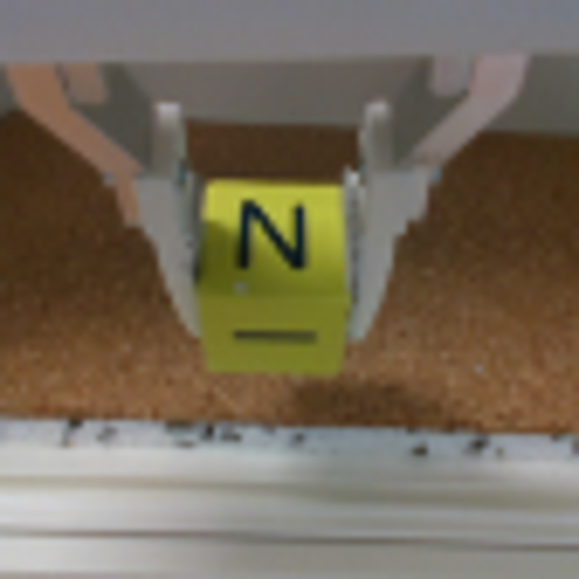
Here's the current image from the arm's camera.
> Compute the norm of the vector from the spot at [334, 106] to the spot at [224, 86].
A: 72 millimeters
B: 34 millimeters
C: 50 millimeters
A
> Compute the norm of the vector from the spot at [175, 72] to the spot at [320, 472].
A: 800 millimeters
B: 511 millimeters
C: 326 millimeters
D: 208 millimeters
C
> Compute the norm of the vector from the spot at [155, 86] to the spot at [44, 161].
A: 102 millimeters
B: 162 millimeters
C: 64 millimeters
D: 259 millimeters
A
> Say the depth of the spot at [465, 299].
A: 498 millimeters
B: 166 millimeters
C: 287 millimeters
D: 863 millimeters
C
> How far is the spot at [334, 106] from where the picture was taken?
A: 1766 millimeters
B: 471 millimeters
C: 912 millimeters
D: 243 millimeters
B
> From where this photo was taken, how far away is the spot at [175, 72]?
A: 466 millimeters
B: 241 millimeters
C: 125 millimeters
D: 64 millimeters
A
